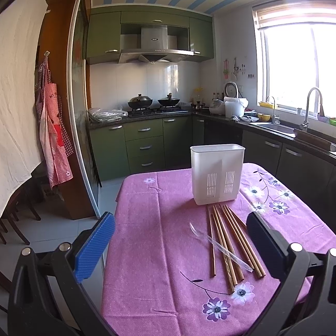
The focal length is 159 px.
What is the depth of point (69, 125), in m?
0.95
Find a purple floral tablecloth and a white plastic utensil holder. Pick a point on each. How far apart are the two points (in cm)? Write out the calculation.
Purple floral tablecloth: pixel (156, 232), depth ~ 35.8 cm
White plastic utensil holder: pixel (217, 174), depth ~ 40.7 cm
Offset across the image ~ 20.7 cm
Depth offset = 40.7 - 35.8 = 4.9 cm
Straight-line distance = sqrt(offset across the image**2 + depth offset**2) = sqrt(20.7**2 + 4.9**2) = 21.3 cm
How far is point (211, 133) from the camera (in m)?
1.67
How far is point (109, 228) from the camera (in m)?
0.10
